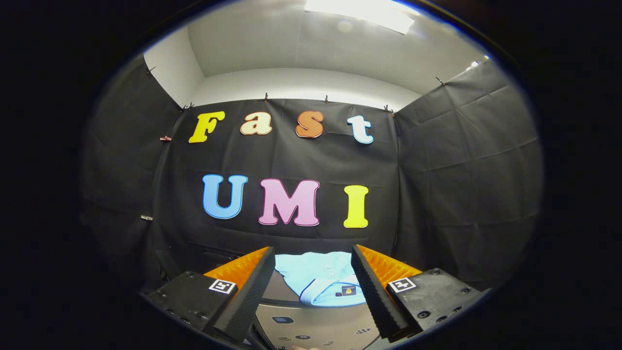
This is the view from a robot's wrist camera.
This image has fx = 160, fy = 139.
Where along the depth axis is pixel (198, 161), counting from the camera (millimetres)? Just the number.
897
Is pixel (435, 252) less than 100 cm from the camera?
Yes
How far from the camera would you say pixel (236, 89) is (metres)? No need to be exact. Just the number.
1.50
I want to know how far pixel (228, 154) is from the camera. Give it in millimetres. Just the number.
939
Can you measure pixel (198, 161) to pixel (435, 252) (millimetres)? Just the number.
1622
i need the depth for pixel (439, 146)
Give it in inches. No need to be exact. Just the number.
28
